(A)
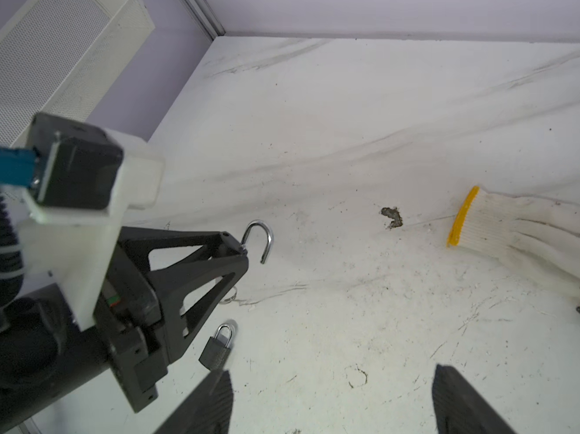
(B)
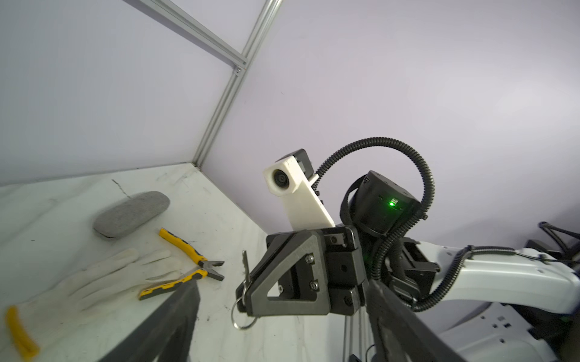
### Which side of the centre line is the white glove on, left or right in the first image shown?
right

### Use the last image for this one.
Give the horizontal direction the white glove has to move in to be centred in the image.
right

